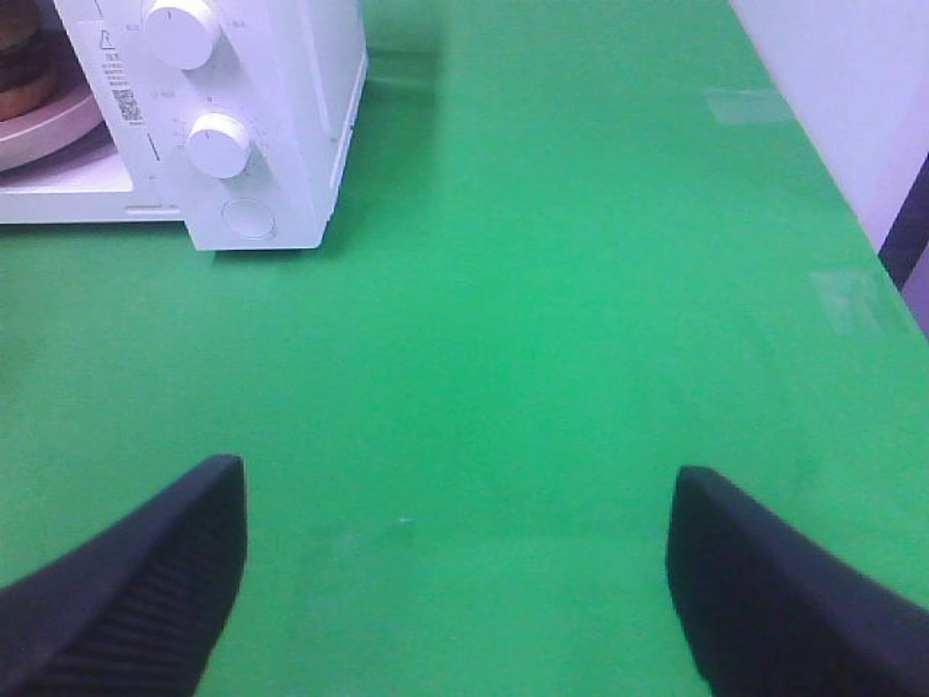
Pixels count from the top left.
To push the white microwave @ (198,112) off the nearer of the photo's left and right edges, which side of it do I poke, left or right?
right
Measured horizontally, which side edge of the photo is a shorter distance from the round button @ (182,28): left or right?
left
